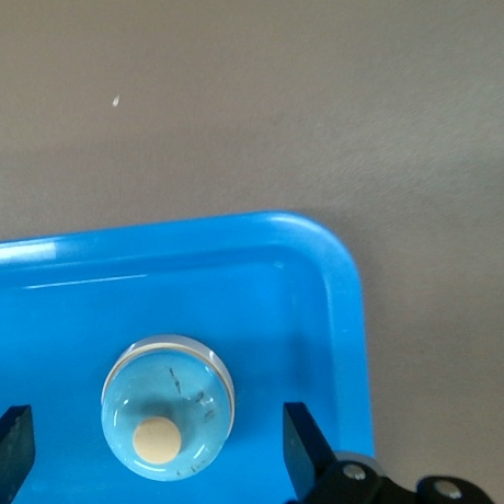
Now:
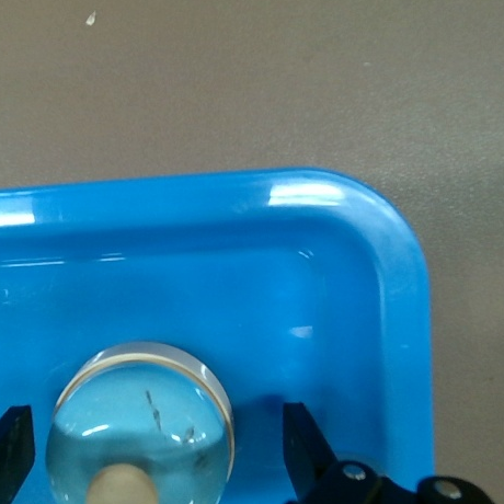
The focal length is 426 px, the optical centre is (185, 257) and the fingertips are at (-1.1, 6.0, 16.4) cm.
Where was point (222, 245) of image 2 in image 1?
[219, 262]
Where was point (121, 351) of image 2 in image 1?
[149, 341]
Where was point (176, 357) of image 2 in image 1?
[190, 345]
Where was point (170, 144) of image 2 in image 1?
[178, 189]
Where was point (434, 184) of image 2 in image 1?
[373, 211]
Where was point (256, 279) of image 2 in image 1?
[245, 285]
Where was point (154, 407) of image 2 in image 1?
[176, 379]
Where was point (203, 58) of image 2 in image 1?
[199, 125]
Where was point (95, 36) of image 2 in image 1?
[119, 113]
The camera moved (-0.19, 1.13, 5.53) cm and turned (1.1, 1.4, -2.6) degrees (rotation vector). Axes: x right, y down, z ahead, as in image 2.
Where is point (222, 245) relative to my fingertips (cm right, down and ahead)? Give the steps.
In image 1: (219, 262)
Lens distortion: small
Corrected for the turn = (219, 262) rotated by (-1.1, -1.4, 2.6) degrees = (208, 271)
Shift in y = 271 − 245 = 26 px
Pixels from centre = 271 − 257 = 14 px
Depth = (focal length × move down − pixels from centre × move ahead) / shift = (426 × 1.13 − 14 × 5.53) / 26 = (481.38 − 77.42) / 26 = 403.96 / 26 = 15.5 cm
Right of the camera = (x − centre x) × depth / focal length = (222 − 185) × 15.5 / 426 = 1.3 cm
Down from the camera = (y − centre y) × depth / focal length = (245 − 257) × 15.5 / 426 = -0.4 cm
From the fingertips = (right, down, depth) − fingertips = (1.3, -0.4, 15.5) − (-1.1, 6.0, 16.4) = (2.4, -6.4, -0.9) cm
Would closing now pinch that exact spot? no
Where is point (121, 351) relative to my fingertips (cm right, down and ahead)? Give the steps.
In image 1: (149, 341)
Lens distortion: small
Corrected for the turn = (149, 341) rotated by (-1.1, -1.4, 2.6) degrees = (134, 348)
Shift in x = 134 − 121 = 13 px
Pixels from centre = 134 − 185 = -51 px
Depth = (focal length × move right − pixels from centre × move ahead) / shift = (426 × (-0.19) − (-51) × 5.53) / 13 = (-80.94 − (-282.03)) / 13 = 201.09 / 13 = 15.5 cm
Right of the camera = (x − centre x) × depth / focal length = (121 − 185) × 15.5 / 426 = -2.3 cm
Down from the camera = (y − centre y) × depth / focal length = (351 − 257) × 15.5 / 426 = 3.4 cm
From the fingertips = (right, down, depth) − fingertips = (-2.3, 3.4, 15.5) − (-1.1, 6.0, 16.4) = (-1.2, -2.6, -0.9) cm
Would closing now pinch that exact spot? no
